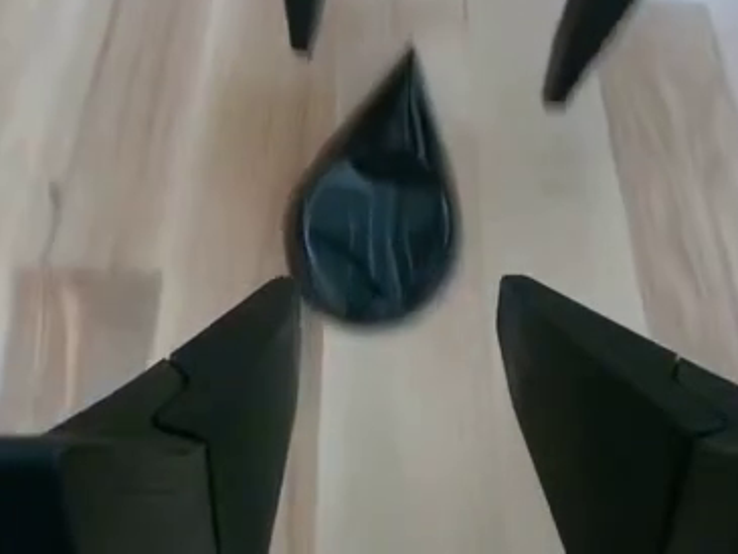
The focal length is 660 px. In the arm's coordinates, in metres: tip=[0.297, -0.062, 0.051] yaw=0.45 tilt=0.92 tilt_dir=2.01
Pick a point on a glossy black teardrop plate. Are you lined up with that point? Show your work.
Glossy black teardrop plate: pixel (373, 231)
Going straight down, the gripper lands at: (383, 409)
Gap right in the image ~ -0.001 m
Gap up in the image ~ 0.046 m
Image right, in the arm's axes = (cos(yaw), sin(yaw)) = (cos(0.45), sin(0.45)) = (0.900, 0.435)
Image up, in the arm's axes = (-sin(yaw), cos(yaw)) = (-0.435, 0.900)
Move = gap right * image right + gap up * image up = -0.001 * (0.900, 0.435) + 0.046 * (-0.435, 0.900) = (-0.021, 0.041) m
Goal = tip + move = (0.297, -0.062) + (-0.021, 0.041) = (0.276, -0.021) m
Distance to move = sqrt((-0.021)**2 + 0.041**2) = 0.046 m
Lined up (within 0.02 m)? 0.046 >= 0.02, so no
